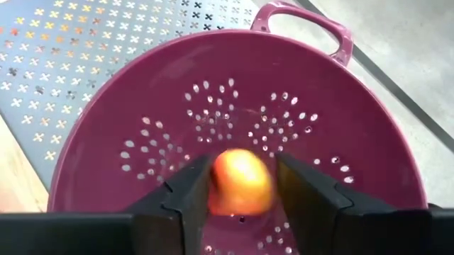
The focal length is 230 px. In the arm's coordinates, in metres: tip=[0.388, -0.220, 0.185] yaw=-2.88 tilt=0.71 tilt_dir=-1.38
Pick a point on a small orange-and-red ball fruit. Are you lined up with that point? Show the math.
Small orange-and-red ball fruit: pixel (242, 188)
Going straight down, the gripper lands at: (248, 165)
Gap right in the image ≈ -0.004 m
Gap up in the image ≈ -0.011 m
Image right, in the arm's axes = (cos(yaw), sin(yaw)) = (cos(-2.88), sin(-2.88)) = (-0.966, -0.259)
Image up, in the arm's axes = (-sin(yaw), cos(yaw)) = (0.259, -0.966)
Move = gap right × image right + gap up × image up = -0.004 × (-0.966, -0.259) + (-0.011) × (0.259, -0.966) = (0.001, 0.012) m
Target = tip + move = (0.388, -0.220) + (0.001, 0.012) = (0.389, -0.208) m
Length of the move = √(0.001² + 0.012²) = 0.012 m
Lined up (within 0.02 m)? 0.012 < 0.02, so yes
